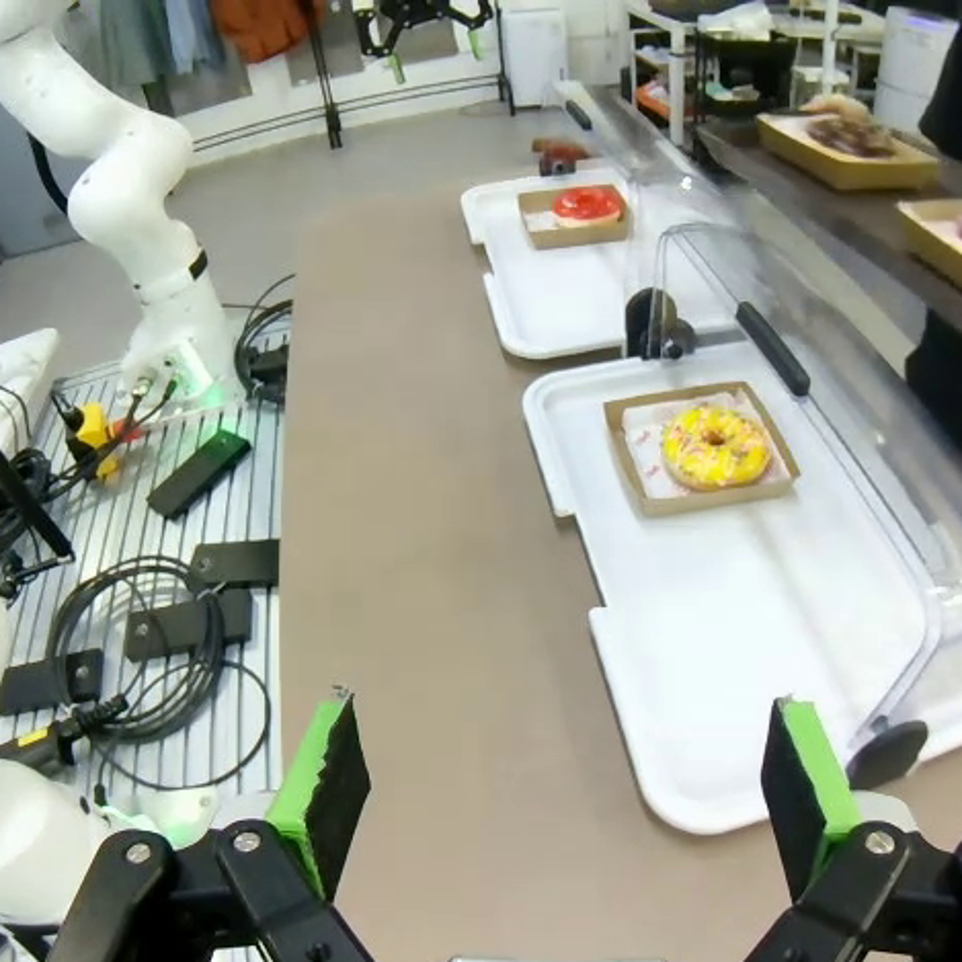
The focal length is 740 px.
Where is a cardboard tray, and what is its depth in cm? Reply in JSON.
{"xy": [762, 491], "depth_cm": 60.2}
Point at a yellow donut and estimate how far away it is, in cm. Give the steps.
Position in the image: (716, 450)
Edge pixels: (663, 448), (768, 448)
Size in pixels = 768 - 663 = 105 px
Actual size ≈ 9.1 cm
Distance = focal length · actual size / size in pixels = 740 · 9.1 / 105 = 64.1 cm
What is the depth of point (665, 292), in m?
0.68
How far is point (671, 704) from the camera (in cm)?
49.4
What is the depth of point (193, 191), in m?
3.52
